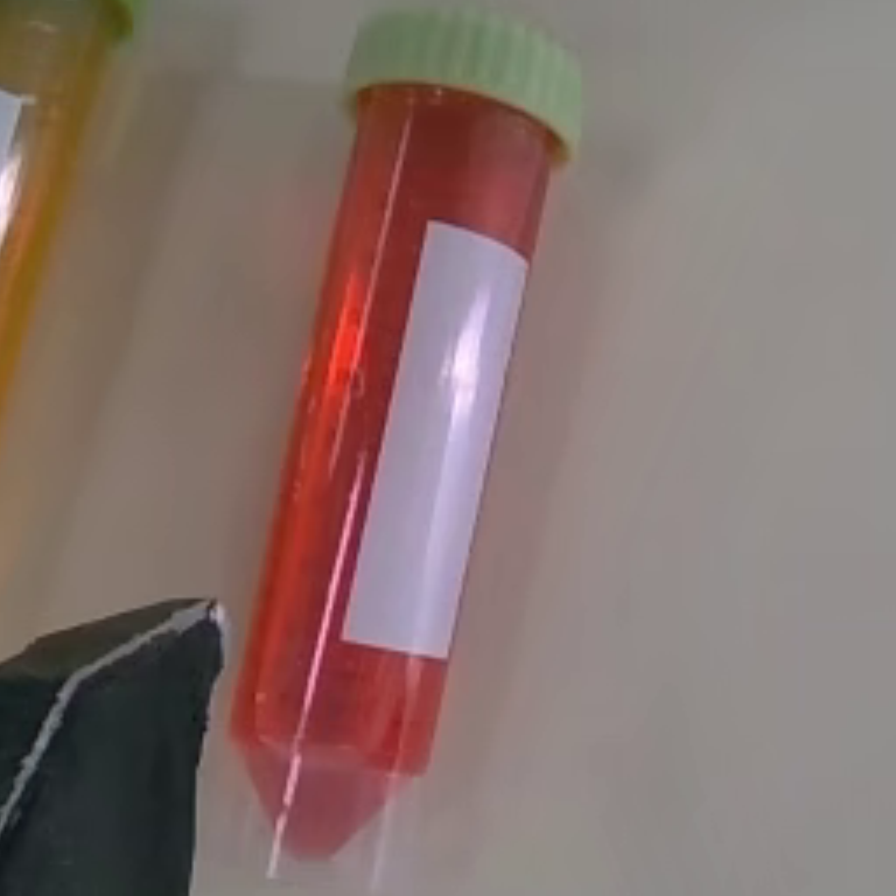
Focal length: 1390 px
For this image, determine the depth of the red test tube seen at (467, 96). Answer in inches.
roughly 7.4 inches

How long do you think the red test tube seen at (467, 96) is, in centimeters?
roughly 12.1 centimeters

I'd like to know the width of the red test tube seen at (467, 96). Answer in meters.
roughly 0.027 meters

